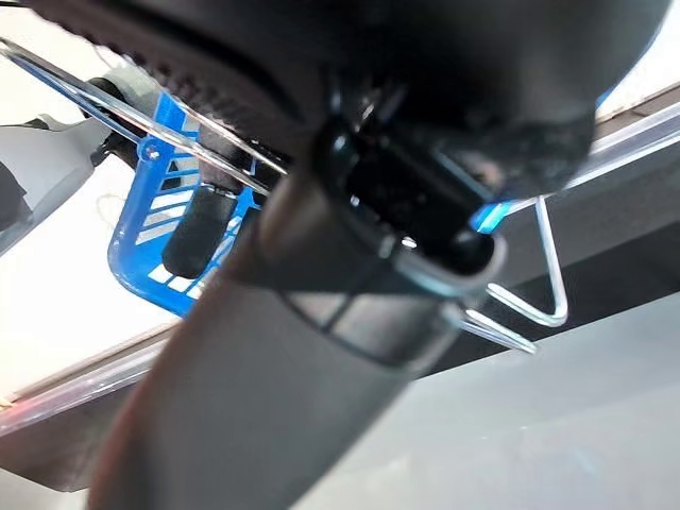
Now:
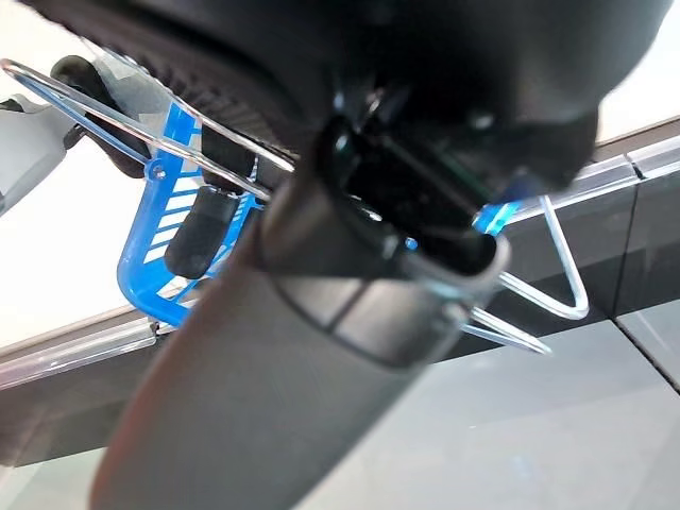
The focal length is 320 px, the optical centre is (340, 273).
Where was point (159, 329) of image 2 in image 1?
hidden
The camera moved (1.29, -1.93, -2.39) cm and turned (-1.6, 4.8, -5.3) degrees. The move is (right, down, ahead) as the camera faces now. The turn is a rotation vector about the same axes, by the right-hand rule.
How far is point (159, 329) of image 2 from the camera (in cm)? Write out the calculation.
Same point in image 1: hidden, so can't triangulate
Depth by eye ≈ 57.3 cm
